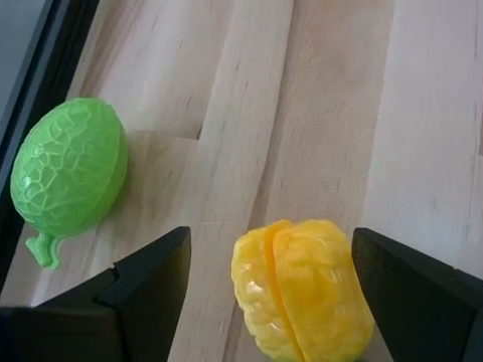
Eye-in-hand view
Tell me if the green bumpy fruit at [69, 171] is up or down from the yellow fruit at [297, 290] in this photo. Up
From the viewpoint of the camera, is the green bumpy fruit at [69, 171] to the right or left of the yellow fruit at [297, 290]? Left
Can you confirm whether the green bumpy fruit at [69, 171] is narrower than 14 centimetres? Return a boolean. True
